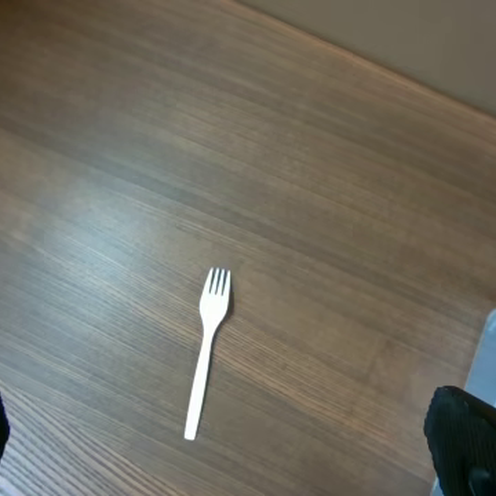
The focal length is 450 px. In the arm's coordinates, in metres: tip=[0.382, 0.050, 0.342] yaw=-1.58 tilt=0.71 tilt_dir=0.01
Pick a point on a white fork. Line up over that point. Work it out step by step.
White fork: pixel (215, 294)
Going straight down, the gripper lands at: (223, 373)
Gap right in the picture ~ -0.009 m
Gap up in the picture ~ 0.077 m
Picture right, in the arm's axes = (cos(yaw), sin(yaw)) = (cos(-1.58), sin(-1.58)) = (-0.009, -1.000)
Picture up, in the arm's axes = (-sin(yaw), cos(yaw)) = (1.000, -0.009)
Move = gap right * picture right + gap up * picture up = -0.009 * (-0.009, -1.000) + 0.077 * (1.000, -0.009) = (0.077, 0.008) m
New position = tip + move = (0.382, 0.050) + (0.077, 0.008) = (0.459, 0.058) m
Distance to move = sqrt(0.077**2 + 0.008**2) = 0.077 m
Lined up before the move (within 0.02 m)? 0.077 >= 0.02, so no
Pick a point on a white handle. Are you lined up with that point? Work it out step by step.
White handle: pixel (200, 379)
Going straight down, the gripper lands at: (223, 373)
Gap right in the picture ~ -0.022 m
Gap up in the picture ~ -0.006 m
Picture right, in the arm's axes = (cos(yaw), sin(yaw)) = (cos(-1.58), sin(-1.58)) = (-0.009, -1.000)
Picture up, in the arm's axes = (-sin(yaw), cos(yaw)) = (1.000, -0.009)
Move = gap right * picture right + gap up * picture up = -0.022 * (-0.009, -1.000) + (-0.006) * (1.000, -0.009) = (-0.006, 0.022) m
New position = tip + move = (0.382, 0.050) + (-0.006, 0.022) = (0.376, 0.072) m
Distance to move = sqrt((-0.006)**2 + 0.022**2) = 0.023 m
Lined up (within 0.02 m)? 0.023 >= 0.02, so no
